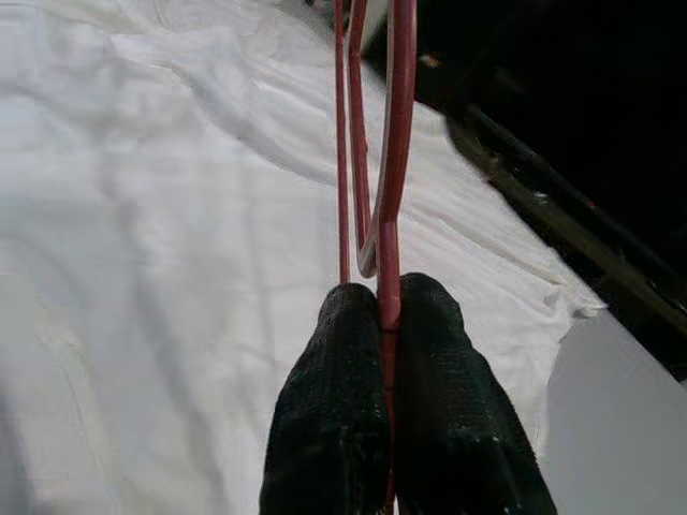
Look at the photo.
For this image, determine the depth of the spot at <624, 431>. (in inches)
Around 14.5 in
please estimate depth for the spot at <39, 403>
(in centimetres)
Around 13.8 cm
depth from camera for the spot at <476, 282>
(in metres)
Around 0.401 m
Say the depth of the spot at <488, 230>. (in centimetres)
Around 52.3 cm
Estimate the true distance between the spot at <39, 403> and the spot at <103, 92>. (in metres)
Around 0.190 m
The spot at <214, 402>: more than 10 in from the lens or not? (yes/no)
No
